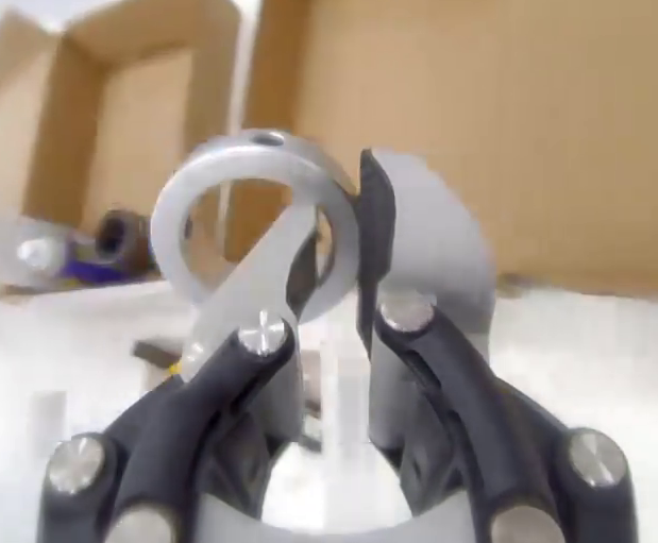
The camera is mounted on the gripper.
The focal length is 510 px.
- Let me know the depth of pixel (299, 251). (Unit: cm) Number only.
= 10.9
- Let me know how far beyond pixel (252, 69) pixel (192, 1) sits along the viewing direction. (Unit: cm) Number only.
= 7.8
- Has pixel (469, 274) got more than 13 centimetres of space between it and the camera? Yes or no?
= no
